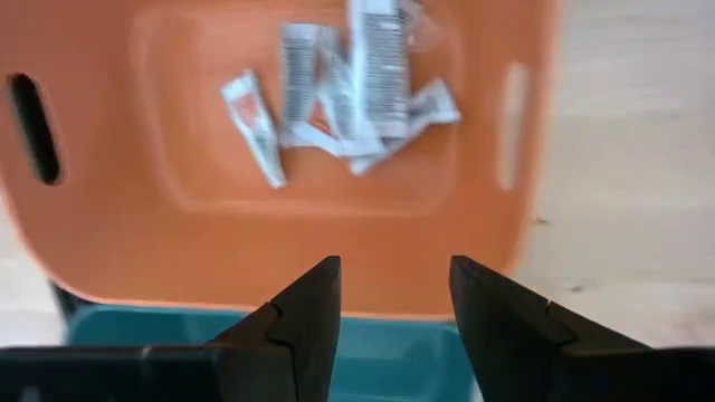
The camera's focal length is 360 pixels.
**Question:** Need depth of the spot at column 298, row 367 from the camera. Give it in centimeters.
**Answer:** 6.2 cm

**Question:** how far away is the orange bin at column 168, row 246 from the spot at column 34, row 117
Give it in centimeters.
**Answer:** 8.2 cm

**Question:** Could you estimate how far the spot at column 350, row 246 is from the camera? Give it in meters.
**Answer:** 0.198 m

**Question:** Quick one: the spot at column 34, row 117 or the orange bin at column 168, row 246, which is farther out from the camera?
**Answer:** The orange bin at column 168, row 246

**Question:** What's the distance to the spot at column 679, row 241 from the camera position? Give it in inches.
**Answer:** 8.0 in

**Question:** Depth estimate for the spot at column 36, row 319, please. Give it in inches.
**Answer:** 10.8 in

